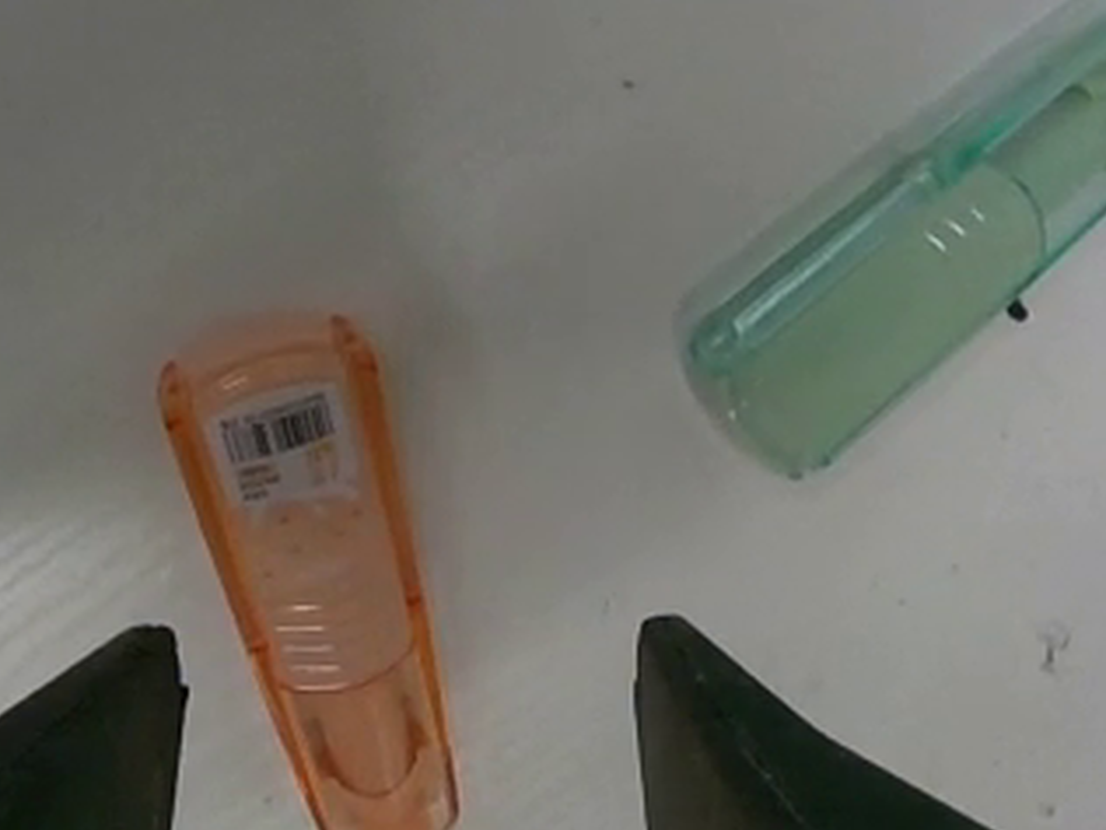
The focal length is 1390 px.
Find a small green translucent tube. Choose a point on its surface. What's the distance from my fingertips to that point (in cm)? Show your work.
Where the fingertips would meet: pixel (406, 655), depth ≈ 14.9 cm
Small green translucent tube: pixel (855, 292), depth ≈ 18.3 cm
Ahead = object depth - fingertip depth = 18.3 - 14.9 = 3.4 cm
Right of the fingertips ≈ 5.8 cm
Down from the fingertips ≈ -4.3 cm
Distance = sqrt(ahead^2 + right^2 + down^2) = sqrt(3.4^2 + 5.8^2 + (-4.3)^2) = 8.0 cm
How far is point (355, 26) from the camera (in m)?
0.166
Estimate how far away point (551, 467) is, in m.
0.196
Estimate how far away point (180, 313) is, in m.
0.174
